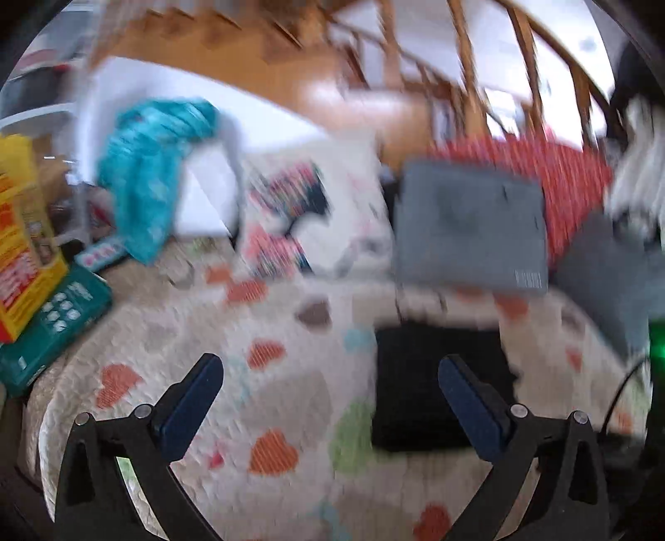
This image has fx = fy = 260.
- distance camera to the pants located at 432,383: 0.236 m
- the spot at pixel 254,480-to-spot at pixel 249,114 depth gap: 0.495 m
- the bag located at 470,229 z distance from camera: 0.481 m
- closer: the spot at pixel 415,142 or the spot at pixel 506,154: the spot at pixel 506,154
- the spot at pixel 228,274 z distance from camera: 0.522 m
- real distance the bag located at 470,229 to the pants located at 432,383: 0.378 m
